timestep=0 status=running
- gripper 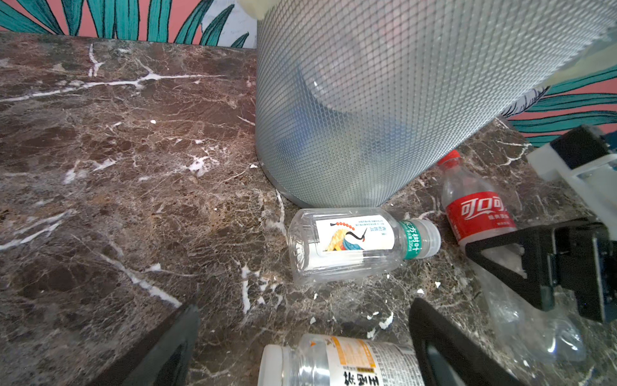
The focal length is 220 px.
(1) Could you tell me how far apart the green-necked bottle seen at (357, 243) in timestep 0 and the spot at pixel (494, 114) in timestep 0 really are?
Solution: 13.2 cm.
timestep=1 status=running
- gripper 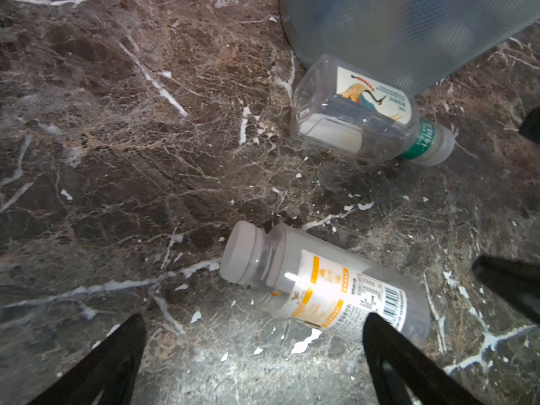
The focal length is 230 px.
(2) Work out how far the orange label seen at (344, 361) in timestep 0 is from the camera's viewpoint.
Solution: 15.0 cm.
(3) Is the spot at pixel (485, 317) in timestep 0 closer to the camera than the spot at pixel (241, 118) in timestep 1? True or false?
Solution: False.
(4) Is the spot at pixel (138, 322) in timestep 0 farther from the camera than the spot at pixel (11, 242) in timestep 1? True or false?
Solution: True.
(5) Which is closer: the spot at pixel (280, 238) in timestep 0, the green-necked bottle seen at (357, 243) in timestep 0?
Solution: The green-necked bottle seen at (357, 243) in timestep 0.
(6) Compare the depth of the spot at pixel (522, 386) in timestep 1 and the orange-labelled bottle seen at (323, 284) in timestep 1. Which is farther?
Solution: The spot at pixel (522, 386) in timestep 1.
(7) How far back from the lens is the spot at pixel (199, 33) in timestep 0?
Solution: 40.0 cm.
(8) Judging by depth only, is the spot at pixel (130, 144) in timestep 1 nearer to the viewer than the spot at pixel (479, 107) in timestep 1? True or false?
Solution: True.
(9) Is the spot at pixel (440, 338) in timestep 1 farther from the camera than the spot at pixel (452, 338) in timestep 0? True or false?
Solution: True.
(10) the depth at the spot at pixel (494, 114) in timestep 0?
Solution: 14.8 cm.
